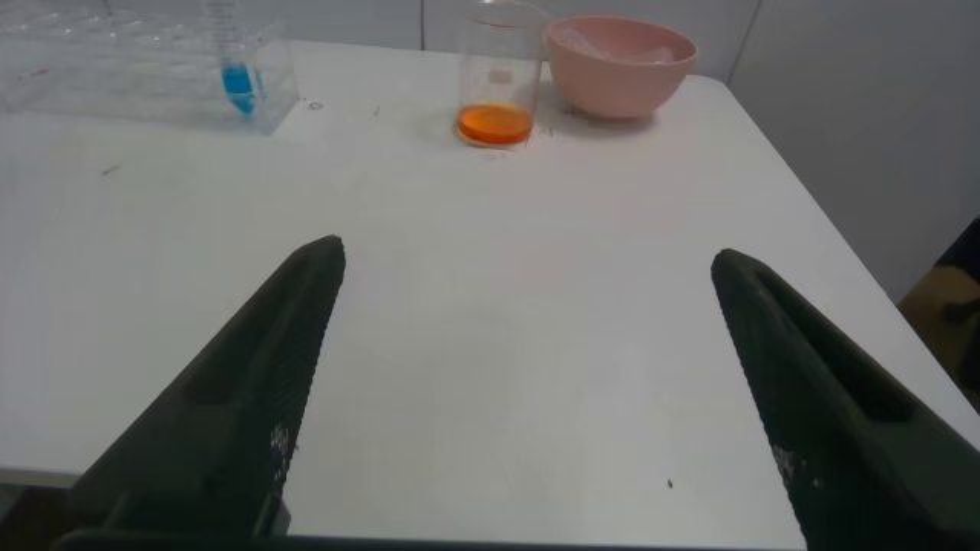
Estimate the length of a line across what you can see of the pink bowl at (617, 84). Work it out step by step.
Real span ≈ 12.6 cm
Opposite edges: (551, 64), (687, 72)
Span in the image = √((687 - 551)² + (72 - 64)²) = 136 px
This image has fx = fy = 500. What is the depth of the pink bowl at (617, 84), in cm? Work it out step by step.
Distance from the camera = focal length · real span / span in the image = 500 · 12.6 / 136 = 46.3 cm
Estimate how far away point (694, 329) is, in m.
0.304
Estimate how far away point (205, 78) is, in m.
0.439
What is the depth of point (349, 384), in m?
0.258
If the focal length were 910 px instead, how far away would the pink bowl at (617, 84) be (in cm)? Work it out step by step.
Distance from the camera = focal length · real span / span in the image = 910 · 12.6 / 136 = 84.3 cm
